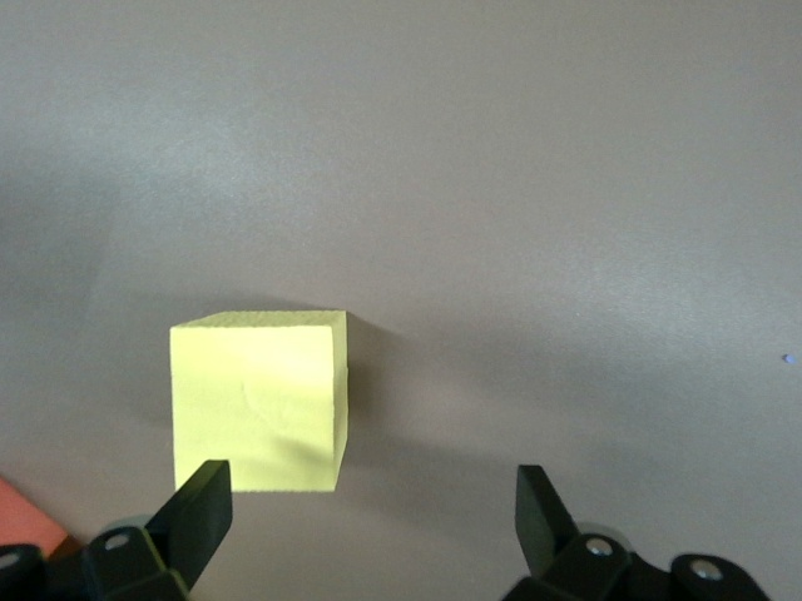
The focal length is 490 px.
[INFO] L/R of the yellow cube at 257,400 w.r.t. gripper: left
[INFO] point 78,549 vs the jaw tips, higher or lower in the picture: lower
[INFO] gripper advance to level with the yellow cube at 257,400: 0.7 inches
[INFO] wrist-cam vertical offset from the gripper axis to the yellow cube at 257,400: up by 1.0 inches
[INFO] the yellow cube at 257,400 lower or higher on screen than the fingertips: higher
